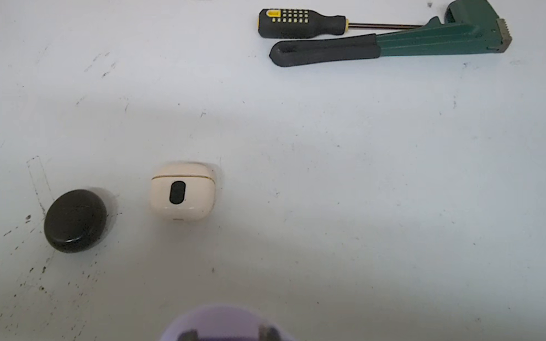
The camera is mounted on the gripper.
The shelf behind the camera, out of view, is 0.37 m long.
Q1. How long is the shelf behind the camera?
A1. 0.37 m

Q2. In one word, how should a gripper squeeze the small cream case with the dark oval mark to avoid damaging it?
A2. gently

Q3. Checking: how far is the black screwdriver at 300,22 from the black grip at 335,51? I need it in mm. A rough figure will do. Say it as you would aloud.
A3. Forty-six millimetres.

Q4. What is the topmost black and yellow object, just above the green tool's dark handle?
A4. a screwdriver

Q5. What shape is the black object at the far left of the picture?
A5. round

